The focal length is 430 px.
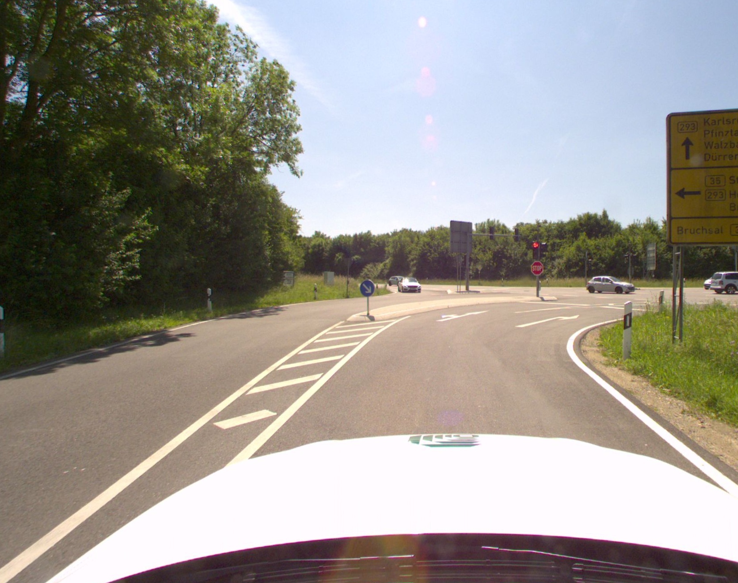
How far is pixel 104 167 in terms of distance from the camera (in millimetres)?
17477

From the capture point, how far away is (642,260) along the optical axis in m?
58.5

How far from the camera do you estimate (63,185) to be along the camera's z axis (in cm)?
1548

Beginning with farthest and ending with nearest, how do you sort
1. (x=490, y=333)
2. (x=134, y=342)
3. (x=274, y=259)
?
(x=274, y=259)
(x=134, y=342)
(x=490, y=333)

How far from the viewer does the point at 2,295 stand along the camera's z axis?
13077 mm

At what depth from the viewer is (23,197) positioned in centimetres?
1274

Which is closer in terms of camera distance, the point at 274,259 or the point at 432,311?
the point at 432,311

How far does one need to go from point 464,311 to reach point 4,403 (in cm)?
1436

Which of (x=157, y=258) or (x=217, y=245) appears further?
(x=217, y=245)

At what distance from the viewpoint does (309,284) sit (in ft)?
113

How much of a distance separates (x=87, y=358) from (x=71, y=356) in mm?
553

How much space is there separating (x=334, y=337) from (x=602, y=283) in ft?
100

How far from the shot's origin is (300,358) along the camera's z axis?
8.27 metres

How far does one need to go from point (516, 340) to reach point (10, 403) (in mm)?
8173

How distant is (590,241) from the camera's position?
6540cm

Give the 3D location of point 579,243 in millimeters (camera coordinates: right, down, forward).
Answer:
(33881, -7526, 64828)

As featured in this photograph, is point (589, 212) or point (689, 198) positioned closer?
point (689, 198)

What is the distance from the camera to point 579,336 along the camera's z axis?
9667mm

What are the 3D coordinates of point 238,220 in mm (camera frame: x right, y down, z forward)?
(-7026, -3978, 25620)

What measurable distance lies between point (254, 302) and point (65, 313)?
1033 centimetres

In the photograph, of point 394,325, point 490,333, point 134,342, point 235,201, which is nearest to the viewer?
point 490,333

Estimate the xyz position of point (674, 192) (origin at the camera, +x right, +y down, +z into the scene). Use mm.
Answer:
(5730, -1810, 7266)

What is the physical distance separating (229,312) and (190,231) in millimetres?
5119
